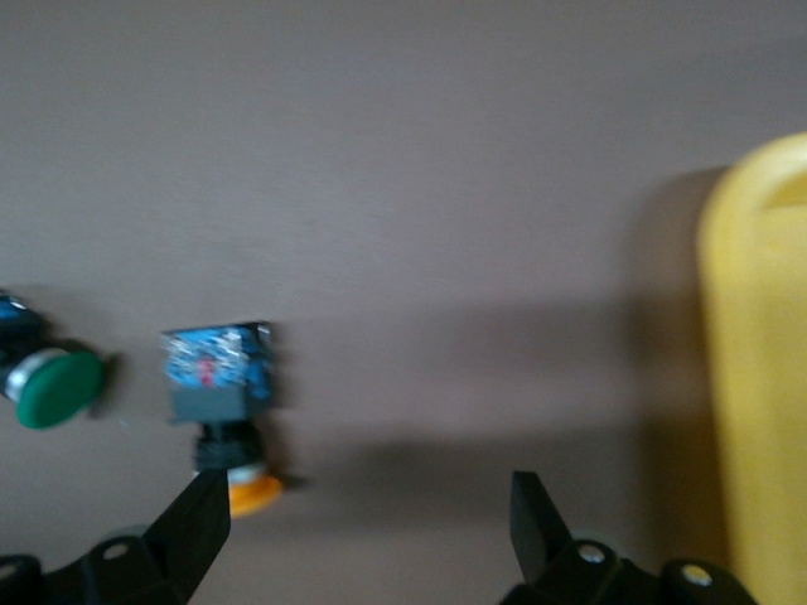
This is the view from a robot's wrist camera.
Along the approach axis only, how far from the fingertips to the yellow tray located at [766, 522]? (in mm) Return JSON.
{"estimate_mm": 7}
Tell me which way, left or right, the TCP should go for the yellow tray. Return JSON.
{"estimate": "right"}
Please tell me how far I should go up or down in the tool frame to center on the yellow tray. (in mm) Return JSON. Positive means up.
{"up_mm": -20}
